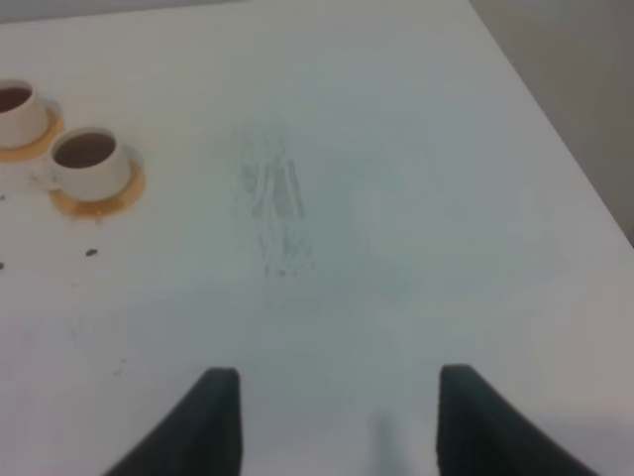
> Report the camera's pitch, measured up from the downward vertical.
around 40°
